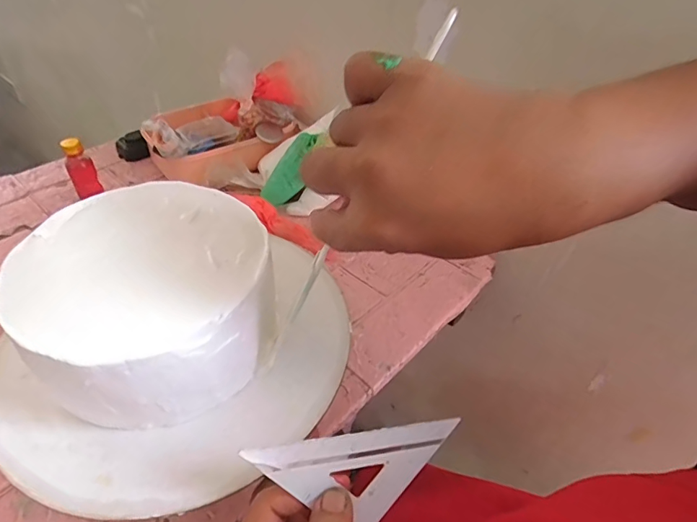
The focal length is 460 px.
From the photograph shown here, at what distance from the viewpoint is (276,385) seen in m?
0.31

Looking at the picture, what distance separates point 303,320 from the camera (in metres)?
0.35

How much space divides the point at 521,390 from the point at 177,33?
2.894 ft

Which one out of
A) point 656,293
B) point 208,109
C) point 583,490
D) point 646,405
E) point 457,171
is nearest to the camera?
point 457,171

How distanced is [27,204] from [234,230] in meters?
0.47

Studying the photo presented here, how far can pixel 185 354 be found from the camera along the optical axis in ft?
0.79

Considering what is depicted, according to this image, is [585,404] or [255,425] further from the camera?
[585,404]

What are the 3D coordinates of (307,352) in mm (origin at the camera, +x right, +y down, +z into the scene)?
(-29, 65, 328)

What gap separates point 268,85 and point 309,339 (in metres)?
0.45

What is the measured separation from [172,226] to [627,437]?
61.9 centimetres

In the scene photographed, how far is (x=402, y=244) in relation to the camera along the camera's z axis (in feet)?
0.61

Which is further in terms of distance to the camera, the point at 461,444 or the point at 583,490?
the point at 461,444

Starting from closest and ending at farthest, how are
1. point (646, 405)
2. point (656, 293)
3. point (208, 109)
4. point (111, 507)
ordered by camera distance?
point (111, 507)
point (656, 293)
point (646, 405)
point (208, 109)

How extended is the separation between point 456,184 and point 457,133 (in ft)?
0.07

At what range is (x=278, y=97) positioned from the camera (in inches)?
26.14

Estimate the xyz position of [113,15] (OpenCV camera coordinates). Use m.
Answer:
(-0.496, -0.518, 0.967)

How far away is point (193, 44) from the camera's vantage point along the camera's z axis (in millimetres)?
886

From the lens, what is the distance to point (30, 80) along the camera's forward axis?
4.983 ft

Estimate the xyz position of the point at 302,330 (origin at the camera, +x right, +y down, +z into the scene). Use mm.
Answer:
(-34, 52, 342)

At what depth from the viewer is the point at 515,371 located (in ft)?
2.21

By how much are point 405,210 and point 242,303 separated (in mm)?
129

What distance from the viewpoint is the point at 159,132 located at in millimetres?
572

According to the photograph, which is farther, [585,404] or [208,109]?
[208,109]
